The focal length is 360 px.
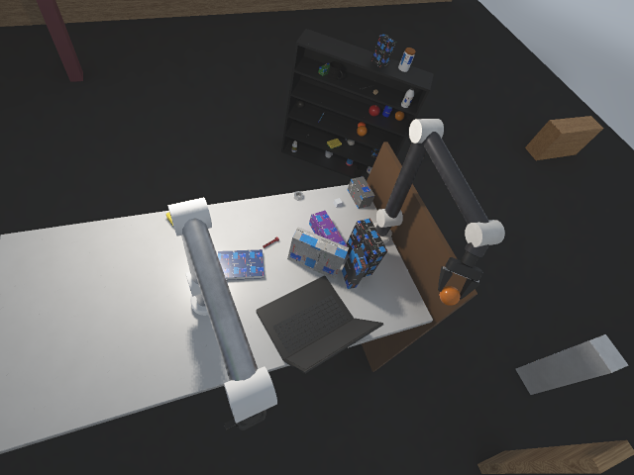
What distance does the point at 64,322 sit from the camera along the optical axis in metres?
1.200

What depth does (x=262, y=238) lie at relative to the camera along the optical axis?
1517 millimetres

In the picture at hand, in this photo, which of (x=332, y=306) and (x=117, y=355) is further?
(x=332, y=306)

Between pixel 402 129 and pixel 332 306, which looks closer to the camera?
pixel 332 306

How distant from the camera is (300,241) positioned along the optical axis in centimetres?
135.2

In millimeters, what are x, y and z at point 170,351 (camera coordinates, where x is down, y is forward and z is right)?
(384, 1210, -491)

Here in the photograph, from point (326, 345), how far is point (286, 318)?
0.200m

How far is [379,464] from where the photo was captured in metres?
1.923

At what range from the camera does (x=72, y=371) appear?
112.7 centimetres

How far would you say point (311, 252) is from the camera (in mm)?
1383

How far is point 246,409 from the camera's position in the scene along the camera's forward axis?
2.282 ft

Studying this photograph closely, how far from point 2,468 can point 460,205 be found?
7.425 feet

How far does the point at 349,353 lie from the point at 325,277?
95.6 cm

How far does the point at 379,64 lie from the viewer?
7.501ft

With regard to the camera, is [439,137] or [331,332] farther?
[331,332]

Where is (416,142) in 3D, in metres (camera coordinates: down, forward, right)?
(-0.319, 1.203, 0.332)

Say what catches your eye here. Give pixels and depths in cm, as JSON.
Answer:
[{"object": "box", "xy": [355, 268], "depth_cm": 135.6}, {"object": "book", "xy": [242, 264], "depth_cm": 141.1}, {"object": "laptop", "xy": [312, 325], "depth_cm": 133.9}]

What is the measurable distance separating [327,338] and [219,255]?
1.729 ft
